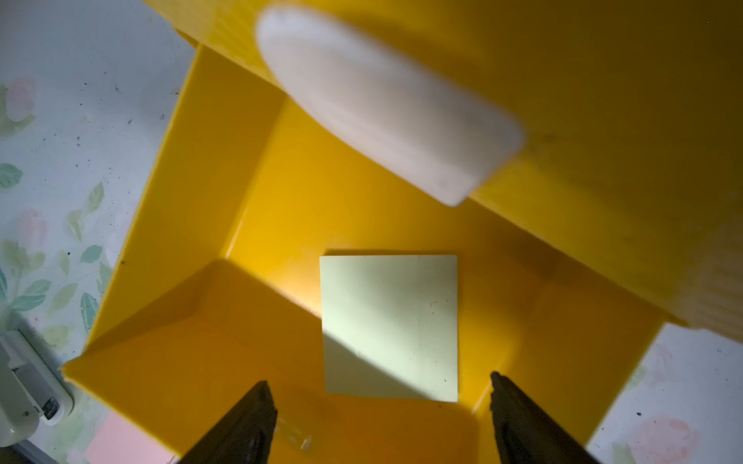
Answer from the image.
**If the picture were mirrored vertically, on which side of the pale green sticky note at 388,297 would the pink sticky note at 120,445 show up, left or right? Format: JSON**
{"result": "left"}

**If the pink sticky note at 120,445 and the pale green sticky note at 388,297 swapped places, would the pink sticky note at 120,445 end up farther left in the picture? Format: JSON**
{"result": "no"}

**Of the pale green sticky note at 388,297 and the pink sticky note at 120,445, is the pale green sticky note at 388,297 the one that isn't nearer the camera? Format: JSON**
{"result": "no"}

